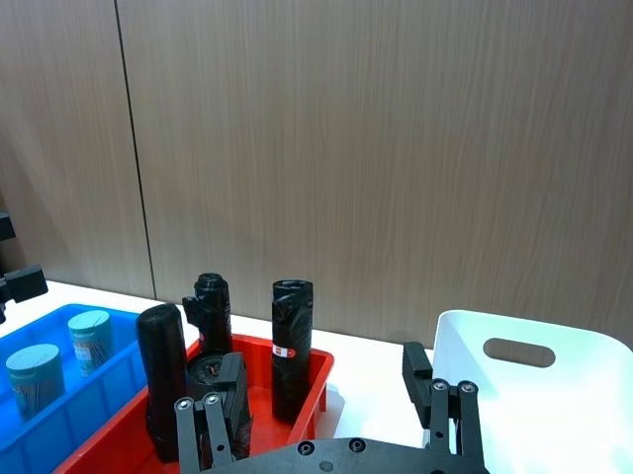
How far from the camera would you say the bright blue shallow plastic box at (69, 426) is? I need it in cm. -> The bright blue shallow plastic box at (69, 426) has a depth from the camera of 40.0 cm.
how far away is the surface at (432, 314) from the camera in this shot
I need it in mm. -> From where the picture was taken, the surface at (432, 314) is about 590 mm away.
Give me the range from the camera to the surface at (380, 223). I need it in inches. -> The surface at (380, 223) is at a depth of 22.5 in.
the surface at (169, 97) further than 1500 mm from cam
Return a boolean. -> false
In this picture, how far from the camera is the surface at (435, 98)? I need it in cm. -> In camera coordinates, the surface at (435, 98) has a depth of 49.4 cm.
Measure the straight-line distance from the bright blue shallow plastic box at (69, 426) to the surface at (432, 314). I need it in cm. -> The segment joining the bright blue shallow plastic box at (69, 426) and the surface at (432, 314) has a length of 47.9 cm.
